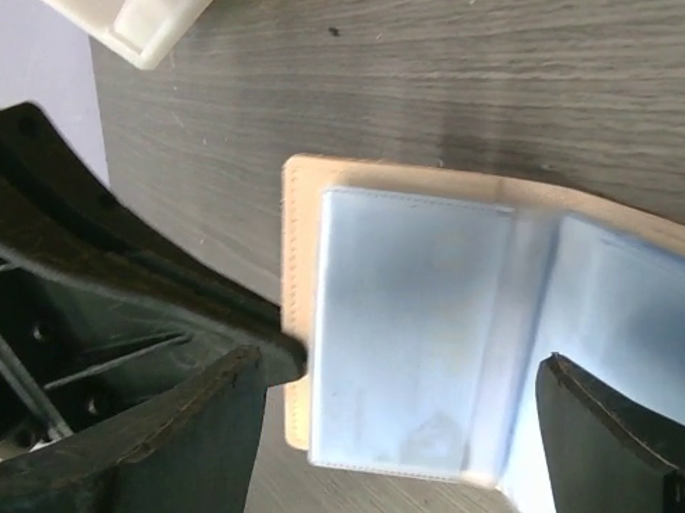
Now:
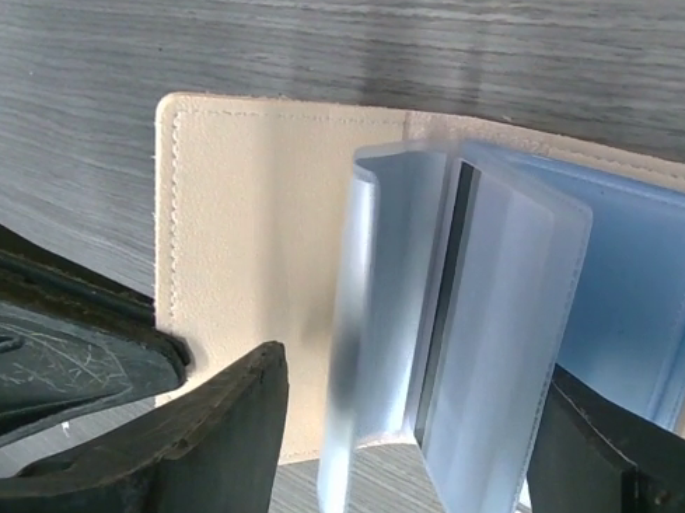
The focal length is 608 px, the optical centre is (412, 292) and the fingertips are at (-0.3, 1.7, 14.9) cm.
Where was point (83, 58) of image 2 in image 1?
[255, 126]
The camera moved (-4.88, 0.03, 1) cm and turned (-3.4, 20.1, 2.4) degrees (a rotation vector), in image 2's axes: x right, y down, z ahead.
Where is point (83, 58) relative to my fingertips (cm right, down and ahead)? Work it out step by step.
Same point in image 1: (255, 126)
Lens distortion: small
Without the rotation = (255, 126) rotated by (3.4, -20.1, -2.4) degrees = (-23, 65)
Parallax in x = -23 − 83 = -106 px
Pixels from centre = -23 − 412 = -435 px
Depth = (focal length × move right − pixels from centre × move ahead) ÷ parallax = (608 × (-4.88) − (-435) × 1) ÷ (-106) = (-2967.04 − (-435)) ÷ (-106) = -2532.04 ÷ (-106) = 23.9 cm
Right of the camera ≈ -13.1 cm
Down from the camera ≈ -9.4 cm
Offset = (right, down, depth) − fingertips = (-13.1, -9.4, 23.9) − (-0.3, 1.7, 14.9) = (-12.8, -11.1, 9.0) cm
Between the fingers? no
